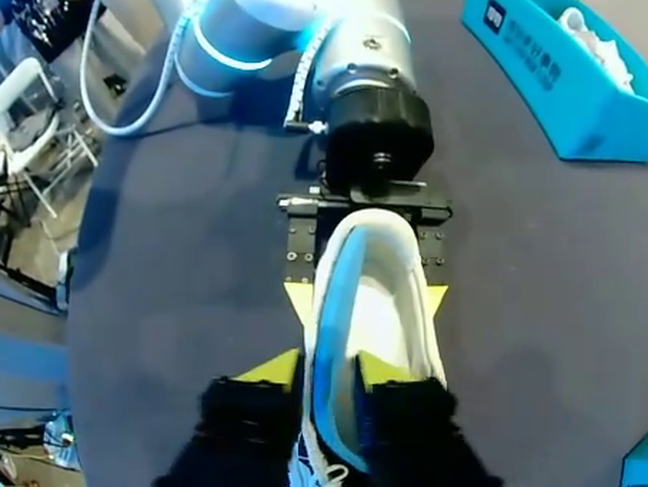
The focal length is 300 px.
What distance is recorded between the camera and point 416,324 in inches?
5.79

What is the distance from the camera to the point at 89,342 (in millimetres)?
246

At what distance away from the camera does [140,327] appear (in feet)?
0.825

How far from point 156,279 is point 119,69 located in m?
1.476

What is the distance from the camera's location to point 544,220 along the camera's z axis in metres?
0.267

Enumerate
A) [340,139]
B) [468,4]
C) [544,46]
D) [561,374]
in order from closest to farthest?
[340,139], [561,374], [544,46], [468,4]

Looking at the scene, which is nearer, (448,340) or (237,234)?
(448,340)

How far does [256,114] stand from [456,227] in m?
0.266

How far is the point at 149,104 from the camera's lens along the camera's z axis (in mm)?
376

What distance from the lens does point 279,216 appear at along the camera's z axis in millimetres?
286

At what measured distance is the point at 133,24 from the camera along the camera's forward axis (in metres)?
1.160

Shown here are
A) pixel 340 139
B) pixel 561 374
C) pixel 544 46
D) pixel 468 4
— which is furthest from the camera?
pixel 468 4

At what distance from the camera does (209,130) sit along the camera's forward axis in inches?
13.33

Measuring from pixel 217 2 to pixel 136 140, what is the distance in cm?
24.2

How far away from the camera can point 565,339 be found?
8.58 inches

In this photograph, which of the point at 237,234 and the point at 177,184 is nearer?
the point at 237,234

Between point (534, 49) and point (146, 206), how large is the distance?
0.548m

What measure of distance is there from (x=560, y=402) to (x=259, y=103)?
1.592ft

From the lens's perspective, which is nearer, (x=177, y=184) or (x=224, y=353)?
(x=224, y=353)

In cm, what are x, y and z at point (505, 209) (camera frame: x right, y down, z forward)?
(19.2, -3.6, 27.5)

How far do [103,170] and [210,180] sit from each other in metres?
0.194

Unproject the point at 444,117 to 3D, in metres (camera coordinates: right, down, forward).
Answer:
(0.148, -0.154, 0.325)

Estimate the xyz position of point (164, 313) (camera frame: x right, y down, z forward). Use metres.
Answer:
(-0.154, 0.068, 0.256)
